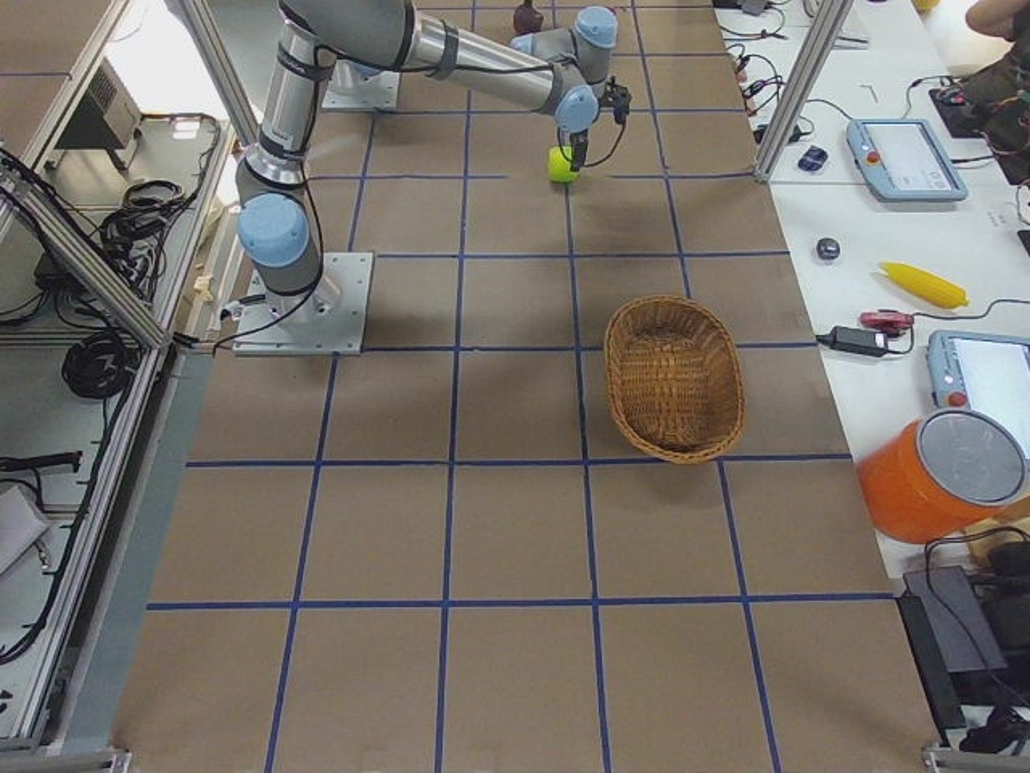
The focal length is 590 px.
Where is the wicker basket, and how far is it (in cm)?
(675, 369), 113.3 cm
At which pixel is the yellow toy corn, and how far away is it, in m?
(937, 292), 1.297 m
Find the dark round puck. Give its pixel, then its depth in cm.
(826, 248), 138.5 cm
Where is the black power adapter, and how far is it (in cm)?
(852, 338), 125.8 cm
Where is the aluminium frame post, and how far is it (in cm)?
(826, 33), 109.9 cm
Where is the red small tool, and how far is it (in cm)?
(887, 321), 127.1 cm
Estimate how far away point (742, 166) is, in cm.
142.7
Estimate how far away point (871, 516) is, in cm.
103.5
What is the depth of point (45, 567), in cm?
161.4
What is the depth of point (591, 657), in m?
0.906
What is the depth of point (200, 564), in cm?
97.8
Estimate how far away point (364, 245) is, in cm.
131.0
